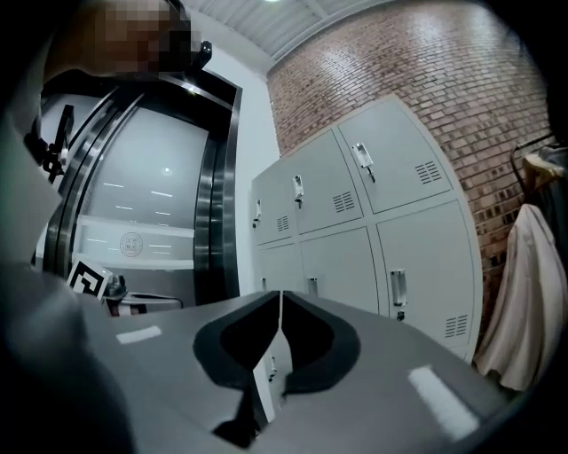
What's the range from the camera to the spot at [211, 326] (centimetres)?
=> Maybe 5.0 centimetres.
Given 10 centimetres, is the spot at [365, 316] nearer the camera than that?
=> Yes
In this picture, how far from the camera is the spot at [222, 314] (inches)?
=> I'd say 2.4 inches.
